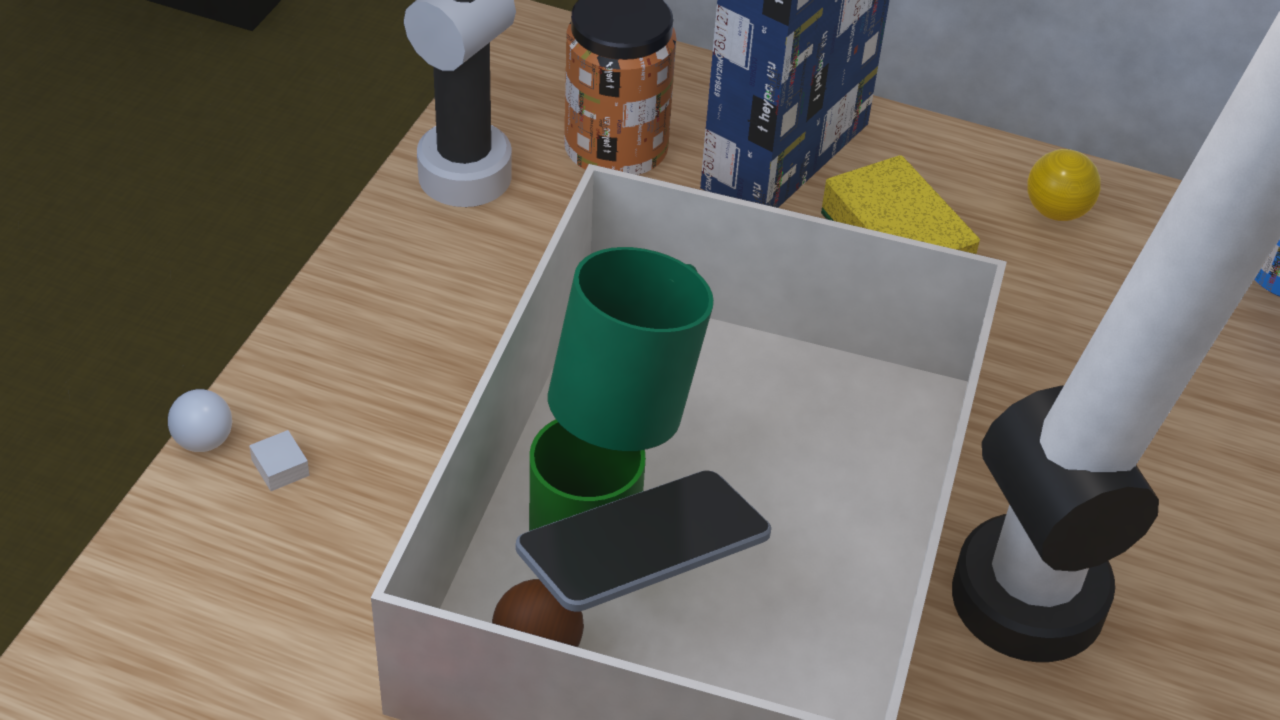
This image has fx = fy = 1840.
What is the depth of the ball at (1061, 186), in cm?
140.6
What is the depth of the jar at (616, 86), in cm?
142.7
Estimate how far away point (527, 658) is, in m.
1.038
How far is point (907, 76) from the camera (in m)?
1.781
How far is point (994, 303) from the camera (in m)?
1.230
